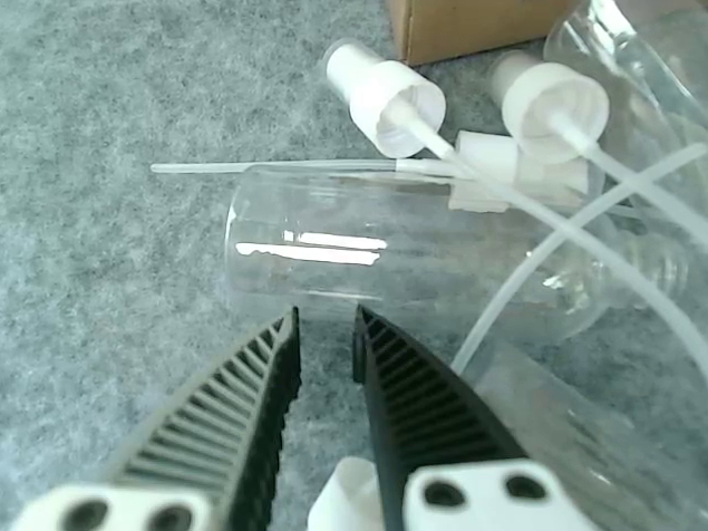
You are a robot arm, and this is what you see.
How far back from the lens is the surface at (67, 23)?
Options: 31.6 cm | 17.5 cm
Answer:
17.5 cm
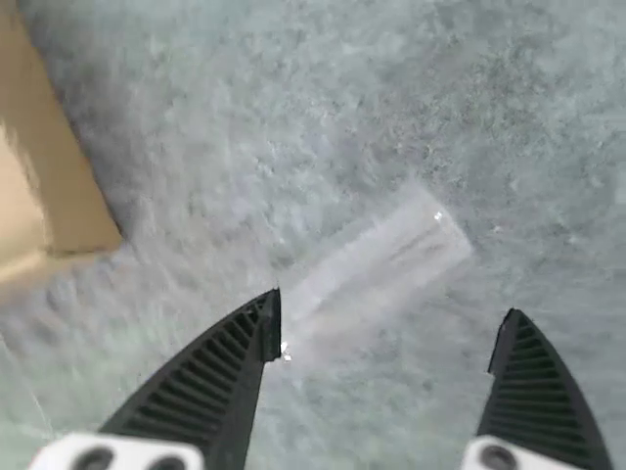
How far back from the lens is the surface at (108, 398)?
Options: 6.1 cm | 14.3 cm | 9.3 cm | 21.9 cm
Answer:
21.9 cm
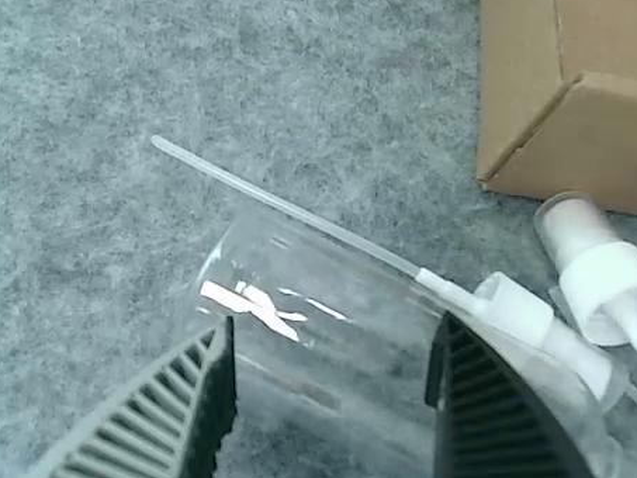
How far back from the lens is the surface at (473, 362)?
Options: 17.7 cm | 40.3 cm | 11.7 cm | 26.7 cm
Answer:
11.7 cm
